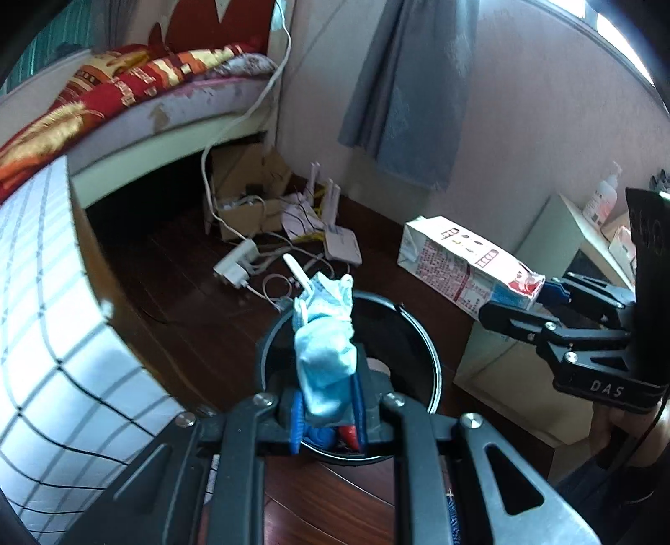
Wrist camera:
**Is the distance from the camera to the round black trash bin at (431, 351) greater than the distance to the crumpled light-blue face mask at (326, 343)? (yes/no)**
yes

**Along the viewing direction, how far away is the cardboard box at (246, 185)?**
Around 89.0 cm.

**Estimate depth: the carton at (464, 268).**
It's roughly 15.0 cm from the lens.

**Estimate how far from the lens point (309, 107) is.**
73.5 cm.

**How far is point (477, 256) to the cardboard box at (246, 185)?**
roughly 91.8 cm

